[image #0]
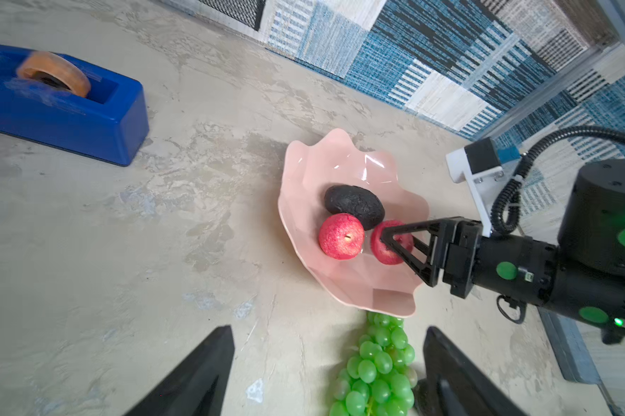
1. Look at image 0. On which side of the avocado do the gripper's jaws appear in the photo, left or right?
Left
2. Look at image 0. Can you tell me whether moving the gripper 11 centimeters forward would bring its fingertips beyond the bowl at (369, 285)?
No
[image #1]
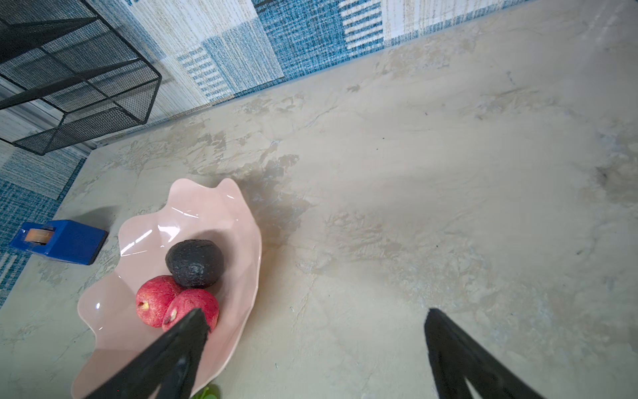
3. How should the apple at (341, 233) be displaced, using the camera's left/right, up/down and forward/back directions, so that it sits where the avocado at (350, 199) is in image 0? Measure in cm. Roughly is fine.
Right by 1 centimeter, up by 4 centimeters, forward by 3 centimeters
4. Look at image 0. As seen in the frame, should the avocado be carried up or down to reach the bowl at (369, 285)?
Down
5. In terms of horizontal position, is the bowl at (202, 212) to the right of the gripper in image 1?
No
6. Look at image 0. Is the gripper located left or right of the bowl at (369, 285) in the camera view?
Left
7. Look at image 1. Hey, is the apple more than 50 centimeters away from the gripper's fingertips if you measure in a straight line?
No
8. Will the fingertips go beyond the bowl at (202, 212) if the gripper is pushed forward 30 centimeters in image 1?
Yes
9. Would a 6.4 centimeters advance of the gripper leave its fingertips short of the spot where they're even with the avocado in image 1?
Yes
